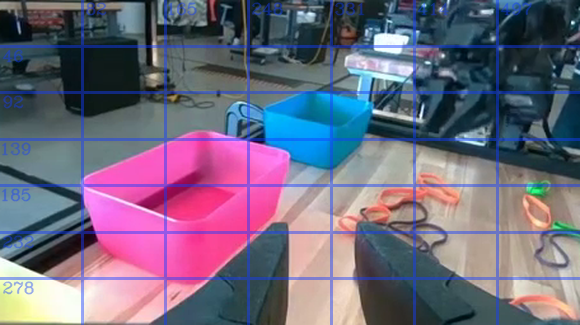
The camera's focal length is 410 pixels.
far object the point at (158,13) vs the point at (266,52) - The point at (266,52).
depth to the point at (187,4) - 15 feet.
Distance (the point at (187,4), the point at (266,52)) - 4 feet.
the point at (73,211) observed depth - 7 feet.
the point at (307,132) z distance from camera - 2 feet.
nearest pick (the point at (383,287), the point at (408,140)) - The point at (383,287).
